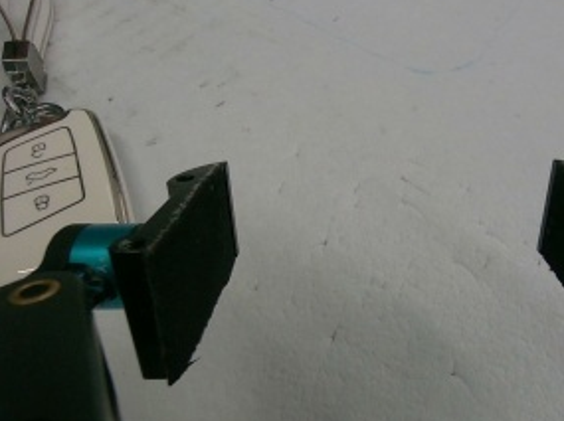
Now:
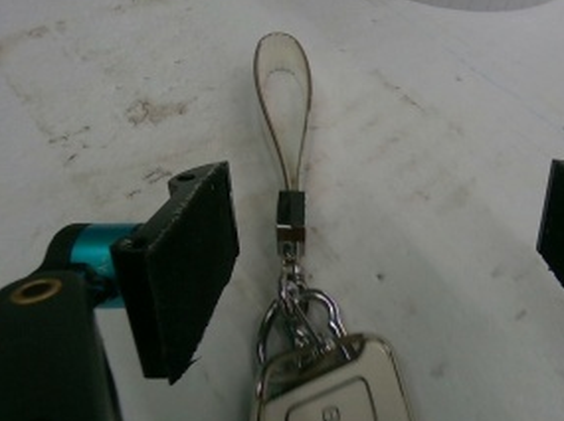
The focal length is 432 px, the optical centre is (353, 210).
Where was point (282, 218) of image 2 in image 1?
[8, 55]
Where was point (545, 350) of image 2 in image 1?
[237, 120]
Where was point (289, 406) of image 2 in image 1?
[9, 150]
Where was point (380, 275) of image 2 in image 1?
[110, 98]
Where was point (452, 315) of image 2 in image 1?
[167, 111]
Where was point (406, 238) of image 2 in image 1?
[133, 75]
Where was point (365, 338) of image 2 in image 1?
[72, 110]
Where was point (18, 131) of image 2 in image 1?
out of view
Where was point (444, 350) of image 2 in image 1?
[158, 131]
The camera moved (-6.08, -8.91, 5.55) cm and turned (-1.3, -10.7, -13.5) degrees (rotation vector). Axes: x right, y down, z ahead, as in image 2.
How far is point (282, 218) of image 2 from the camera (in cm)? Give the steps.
In image 1: (8, 55)
Lens distortion: small
With the camera's turn undone = (8, 55) rotated by (1.3, 10.7, 13.5) degrees = (161, 2)
Shift in y = 2 - 218 = -216 px
Pixels from centre = 2 - 210 = -208 px
Depth = (focal length · move down - pixels from centre · move ahead) / shift = (432 · (-8.91) - (-208) · 5.55) / (-216) = (-3849.12 - (-1154.4)) / (-216) = -2694.72 / (-216) = 12.5 cm
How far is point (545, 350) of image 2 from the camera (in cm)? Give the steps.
In image 1: (237, 120)
Lens distortion: small
With the camera's turn undone = (237, 120) rotated by (1.3, 10.7, 13.5) degrees = (344, 98)
Shift in y = 98 - 350 = -252 px
Pixels from centre = 98 - 210 = -112 px
Depth = (focal length · move down - pixels from centre · move ahead) / shift = (432 · (-8.91) - (-112) · 5.55) / (-252) = (-3849.12 - (-621.6)) / (-252) = -3227.52 / (-252) = 12.8 cm
